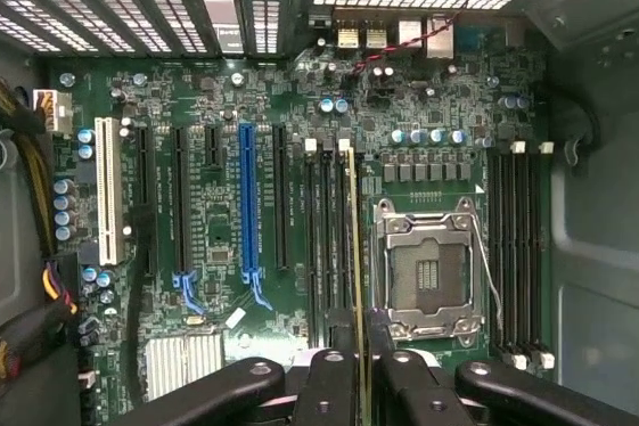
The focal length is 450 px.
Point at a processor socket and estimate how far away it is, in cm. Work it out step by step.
Location: (425, 254)
Edge pixels: (426, 214), (428, 339)
Apparent span = sqrt((428 - 426)^2 + (339 - 214)^2) = 125 px
Actual span: about 8.4 cm
Depth = focal length * actual span / apparent span = 450 * 8.4 / 125 = 30.2 cm
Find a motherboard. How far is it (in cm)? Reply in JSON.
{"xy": [211, 209], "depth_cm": 28.2}
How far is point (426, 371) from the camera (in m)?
0.103
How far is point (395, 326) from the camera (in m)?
0.295
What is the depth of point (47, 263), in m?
0.246
